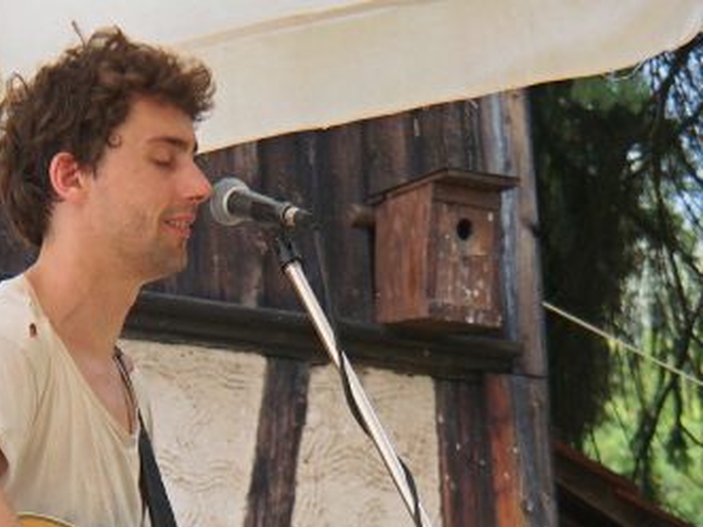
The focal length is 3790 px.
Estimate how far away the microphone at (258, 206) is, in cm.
558.2
